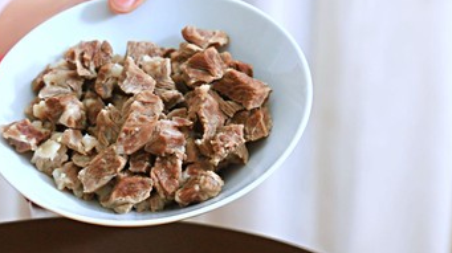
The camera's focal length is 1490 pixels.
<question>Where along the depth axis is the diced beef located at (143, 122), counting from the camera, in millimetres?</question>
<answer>791 mm</answer>
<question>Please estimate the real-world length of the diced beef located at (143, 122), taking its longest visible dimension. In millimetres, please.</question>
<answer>143 mm</answer>
